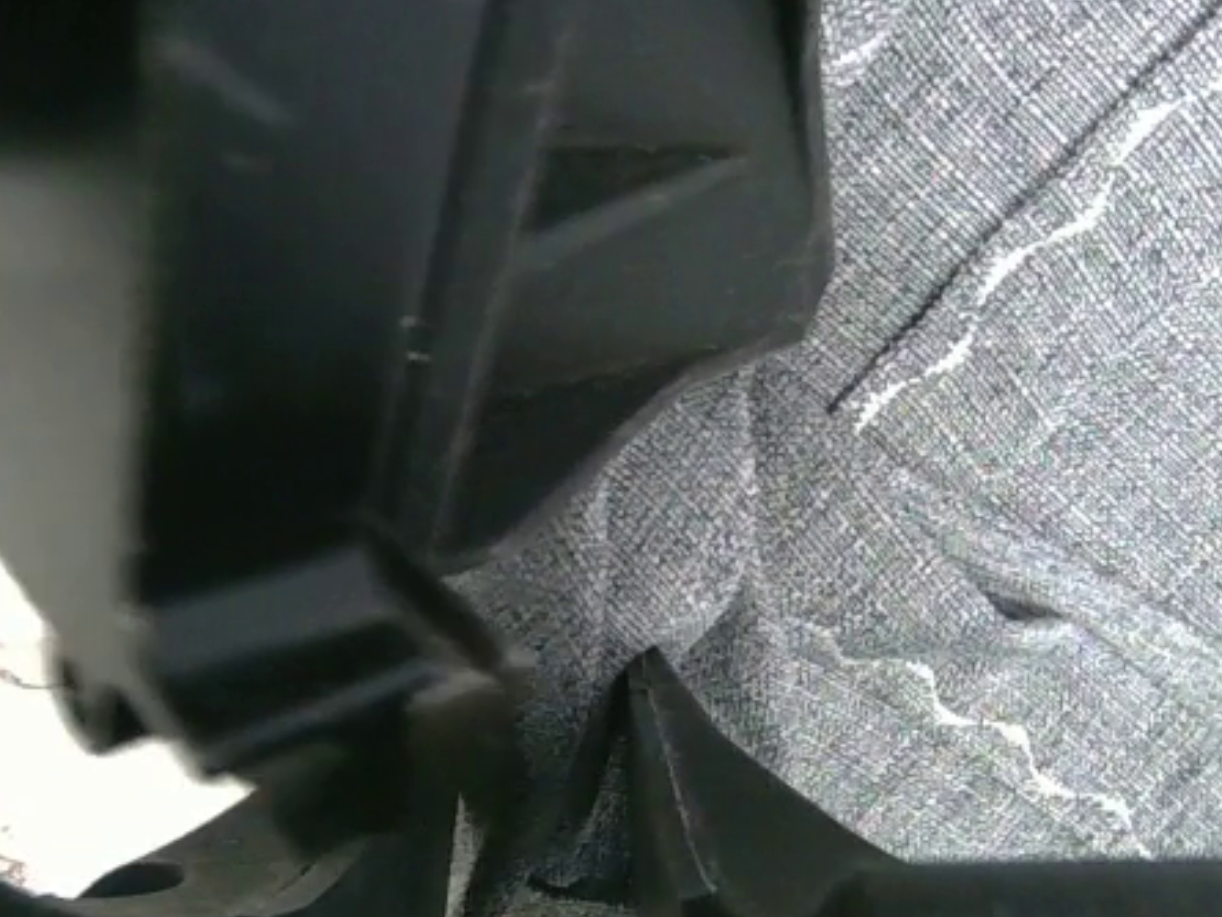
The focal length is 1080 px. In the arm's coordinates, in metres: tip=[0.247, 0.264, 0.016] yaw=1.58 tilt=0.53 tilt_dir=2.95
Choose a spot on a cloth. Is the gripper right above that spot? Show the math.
Cloth: at (1064, 558)
Going straight down, the gripper lands at: (543, 672)
Error right in the image ≈ 0.075 m
Error up in the image ≈ 0.012 m
Image right, in the arm's axes = (cos(yaw), sin(yaw)) = (cos(1.58), sin(1.58)) = (-0.009, 1.000)
Image up, in the arm's axes = (-sin(yaw), cos(yaw)) = (-1.000, -0.009)
Move = error right × image right + error up × image up = 0.075 × (-0.009, 1.000) + 0.012 × (-1.000, -0.009) = (-0.013, 0.075) m
Goal = tip + move = (0.247, 0.264) + (-0.013, 0.075) = (0.234, 0.339) m
Distance to move = √((-0.013)² + 0.075²) = 0.076 m
Lined up (within 0.02 m)? 0.076 ≥ 0.02, so no
